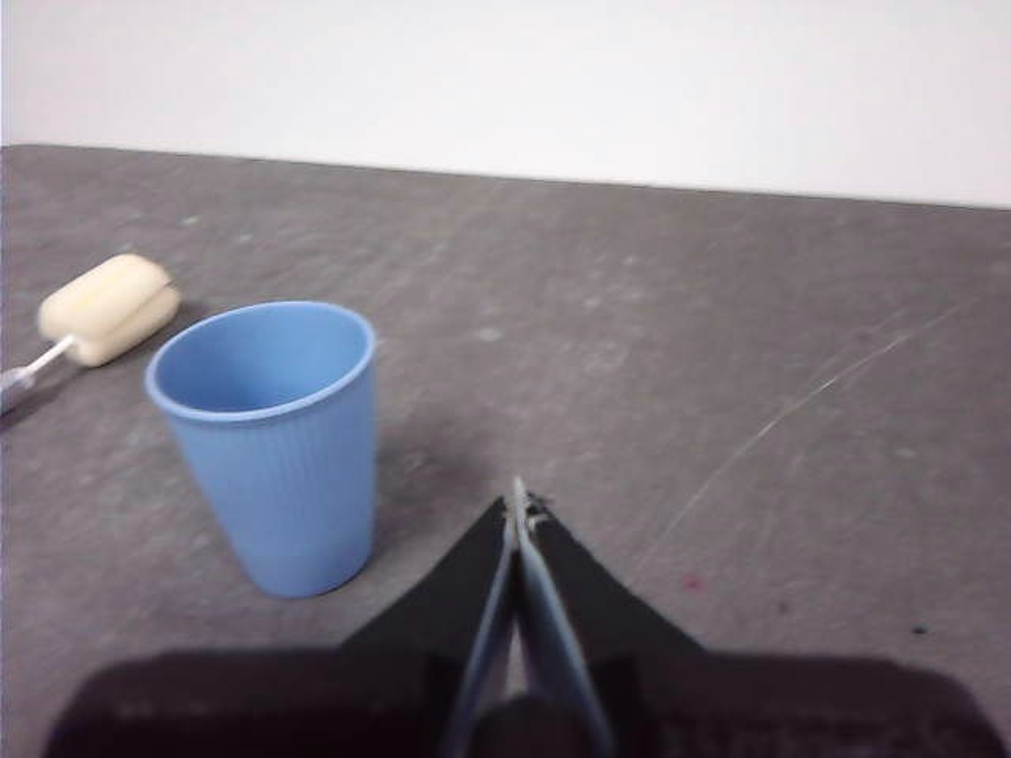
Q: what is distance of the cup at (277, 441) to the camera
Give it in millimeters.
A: ~253 mm
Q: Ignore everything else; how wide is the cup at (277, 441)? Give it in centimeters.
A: ~7.2 cm
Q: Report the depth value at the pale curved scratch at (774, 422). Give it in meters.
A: ~0.404 m
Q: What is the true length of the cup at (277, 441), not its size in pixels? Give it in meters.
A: ~0.122 m
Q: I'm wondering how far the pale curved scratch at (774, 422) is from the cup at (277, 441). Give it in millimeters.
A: ~275 mm
